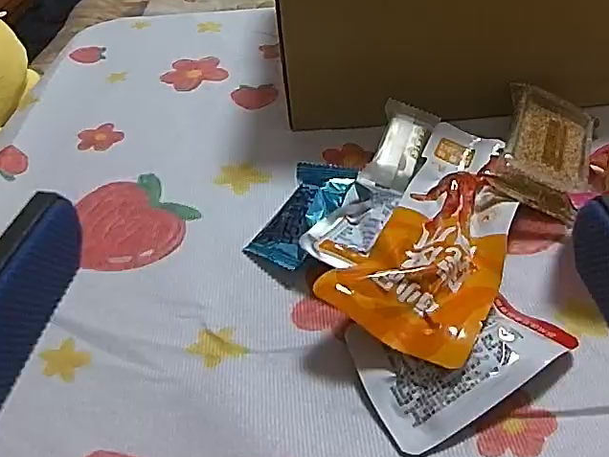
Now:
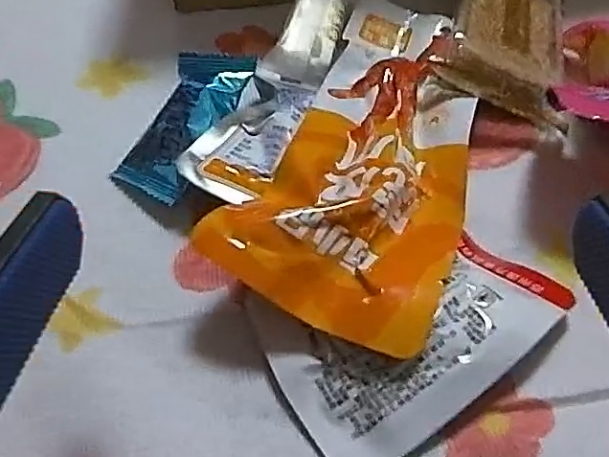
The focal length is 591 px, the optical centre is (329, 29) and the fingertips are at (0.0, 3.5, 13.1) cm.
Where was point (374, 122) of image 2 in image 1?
[442, 218]
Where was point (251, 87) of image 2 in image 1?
[353, 190]
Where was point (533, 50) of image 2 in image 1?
[566, 166]
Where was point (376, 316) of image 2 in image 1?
[435, 342]
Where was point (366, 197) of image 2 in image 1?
[433, 266]
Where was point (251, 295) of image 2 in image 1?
[351, 328]
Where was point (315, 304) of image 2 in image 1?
[394, 333]
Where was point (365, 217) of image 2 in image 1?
[432, 278]
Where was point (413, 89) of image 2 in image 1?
[472, 195]
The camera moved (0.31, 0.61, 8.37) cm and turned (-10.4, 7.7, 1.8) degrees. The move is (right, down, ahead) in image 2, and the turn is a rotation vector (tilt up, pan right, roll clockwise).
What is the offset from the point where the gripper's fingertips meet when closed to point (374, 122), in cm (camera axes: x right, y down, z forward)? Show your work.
In image 1: (442, 218)
Lens distortion: too large to triangulate
Depth ≈ 20.5 cm
Right of the camera = (x − centre x) × depth / focal length = (374 − 329) × 20.5 / 591 = 1.6 cm
Down from the camera = (y − centre y) × depth / focal length = (122 − 29) × 20.5 / 591 = 3.2 cm
Offset = (right, down, depth) − fingertips = (1.6, 3.2, 20.5) − (0.0, 3.5, 13.1) = (1.6, -0.3, 7.4) cm
Would the fingertips close on that exact spot? no
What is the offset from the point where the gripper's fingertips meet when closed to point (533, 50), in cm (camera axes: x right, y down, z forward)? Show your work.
In image 1: (566, 166)
Lens distortion: too large to triangulate
Depth ≈ 24.0 cm
Right of the camera ≈ 8.7 cm
Down from the camera ≈ 0.9 cm
Offset = (right, down, depth) − fingertips = (8.7, 0.9, 24.0) − (0.0, 3.5, 13.1) = (8.7, -2.6, 10.9) cm
Would the fingertips close on that exact spot? no
